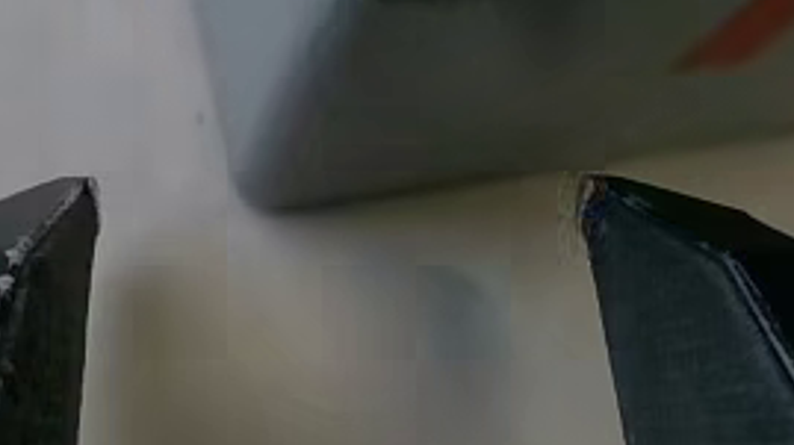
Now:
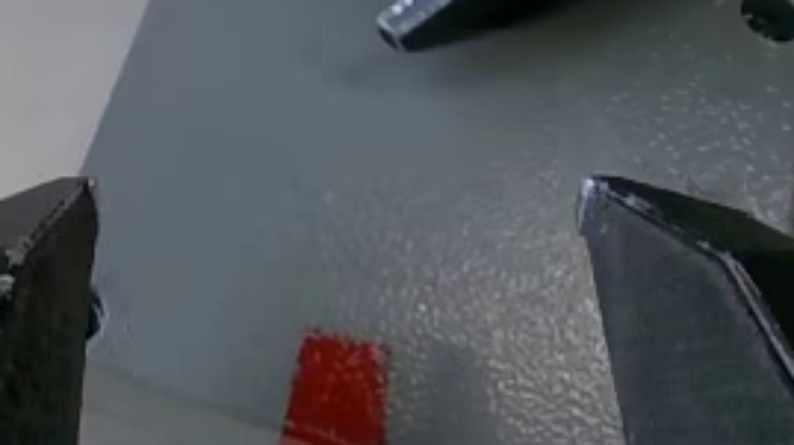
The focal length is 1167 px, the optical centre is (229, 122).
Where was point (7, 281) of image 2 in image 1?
on the gripper
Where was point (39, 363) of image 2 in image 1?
on the gripper
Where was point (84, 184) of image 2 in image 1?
on the gripper
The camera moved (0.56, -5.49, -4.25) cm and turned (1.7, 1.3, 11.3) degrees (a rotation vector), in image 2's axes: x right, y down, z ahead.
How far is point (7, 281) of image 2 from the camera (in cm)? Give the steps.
In image 1: it moves with the camera, so can't triangulate
Estimated depth: about 7.3 cm
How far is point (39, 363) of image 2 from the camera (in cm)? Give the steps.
In image 1: it moves with the camera, so can't triangulate
Estimated depth: about 7.6 cm
